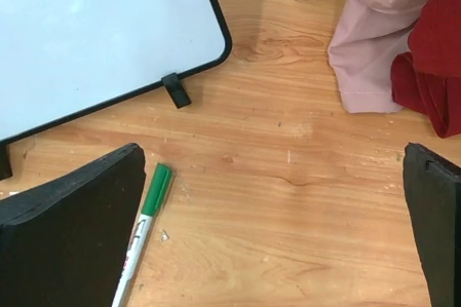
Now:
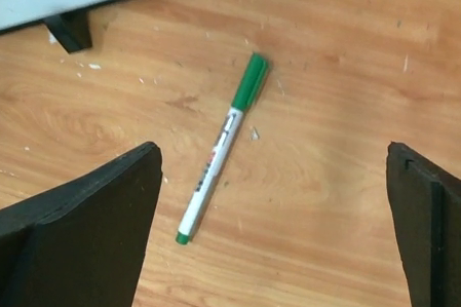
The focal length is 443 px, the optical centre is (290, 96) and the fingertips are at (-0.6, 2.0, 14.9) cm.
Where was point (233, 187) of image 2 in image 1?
[147, 288]
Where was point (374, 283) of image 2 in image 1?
out of view
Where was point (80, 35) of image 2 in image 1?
[0, 166]
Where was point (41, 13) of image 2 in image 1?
out of view
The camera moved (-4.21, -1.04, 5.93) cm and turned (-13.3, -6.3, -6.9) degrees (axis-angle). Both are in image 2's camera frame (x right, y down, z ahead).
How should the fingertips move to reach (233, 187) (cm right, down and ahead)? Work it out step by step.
Match in image 1: (147, 288)
Lens distortion: small
Without the rotation = (147, 288) rotated by (13.3, 6.3, 6.9) degrees = (192, 158)
Disparity in x = 192 - 233 = -41 px
Pixels from centre = 192 - 290 = -98 px
Depth = (focal length * move right - pixels from centre * move ahead) / disparity = (443 * (-4.21) - (-98) * 5.93) / (-41) = (-1865.03 - (-581.14)) / (-41) = -1283.89 / (-41) = 31.3 cm
Right of the camera = (x - centre x) * depth / focal length = (233 - 290) * 31.3 / 443 = -4.0 cm
Down from the camera = (y - centre y) * depth / focal length = (187 - 96) * 31.3 / 443 = 6.4 cm
From the fingertips = (right, down, depth) - fingertips = (-4.0, 6.4, 31.3) - (-0.6, 2.0, 14.9) = (-3.4, 4.4, 16.4) cm
Would closing now pinch that exact spot? no
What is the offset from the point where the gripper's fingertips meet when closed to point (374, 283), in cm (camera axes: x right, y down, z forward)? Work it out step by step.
Match in image 1: out of view, so can't triangulate
Estimated depth ~ 29.5 cm
Right of the camera = (x - centre x) * depth / focal length = (374 - 290) * 29.5 / 443 = 5.6 cm
Down from the camera = (y - centre y) * depth / focal length = (283 - 96) * 29.5 / 443 = 12.5 cm
From the fingertips = (right, down, depth) - fingertips = (5.6, 12.5, 29.5) - (-0.6, 2.0, 14.9) = (6.2, 10.5, 14.6) cm
Would closing now pinch that exact spot? no
